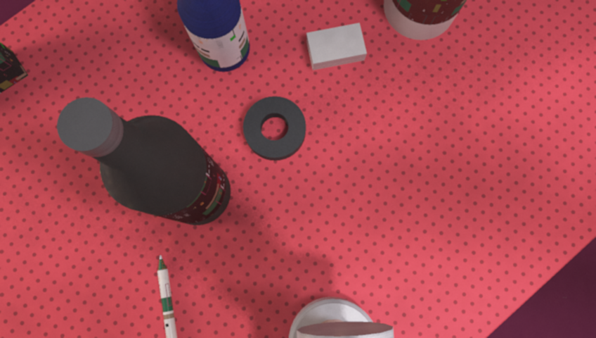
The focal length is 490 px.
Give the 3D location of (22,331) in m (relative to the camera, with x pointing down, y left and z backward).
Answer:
(0.177, 0.302, -0.537)

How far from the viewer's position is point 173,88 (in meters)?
0.583

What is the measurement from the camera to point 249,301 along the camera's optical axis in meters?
0.542

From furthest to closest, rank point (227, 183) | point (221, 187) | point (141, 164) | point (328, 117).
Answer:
1. point (328, 117)
2. point (227, 183)
3. point (221, 187)
4. point (141, 164)

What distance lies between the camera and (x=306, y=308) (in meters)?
0.510

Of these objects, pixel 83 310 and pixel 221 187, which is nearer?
pixel 221 187

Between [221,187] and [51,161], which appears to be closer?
[221,187]

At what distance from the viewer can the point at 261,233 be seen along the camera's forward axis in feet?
1.818

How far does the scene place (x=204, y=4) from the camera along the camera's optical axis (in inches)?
18.04

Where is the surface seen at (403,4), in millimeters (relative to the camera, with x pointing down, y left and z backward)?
(-180, -116, -538)

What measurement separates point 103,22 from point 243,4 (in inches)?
6.76

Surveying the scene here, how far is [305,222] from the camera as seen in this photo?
556 millimetres

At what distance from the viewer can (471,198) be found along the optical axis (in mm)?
560

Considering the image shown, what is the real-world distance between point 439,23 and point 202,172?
33.0 cm

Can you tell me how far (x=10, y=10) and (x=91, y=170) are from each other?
946 millimetres

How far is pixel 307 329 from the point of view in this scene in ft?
1.214

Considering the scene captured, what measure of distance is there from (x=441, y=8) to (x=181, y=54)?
30.2cm

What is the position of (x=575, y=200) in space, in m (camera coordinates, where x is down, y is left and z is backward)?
(0.036, -0.317, -0.560)

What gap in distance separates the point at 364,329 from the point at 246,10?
410 millimetres

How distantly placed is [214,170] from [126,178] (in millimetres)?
126

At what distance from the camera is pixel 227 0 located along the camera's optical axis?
0.471 metres

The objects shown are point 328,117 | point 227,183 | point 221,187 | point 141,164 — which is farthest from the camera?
point 328,117
